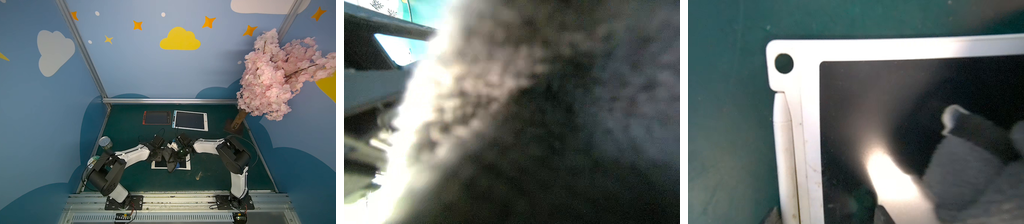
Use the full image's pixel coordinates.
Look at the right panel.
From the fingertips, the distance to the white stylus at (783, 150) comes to 3.5cm.
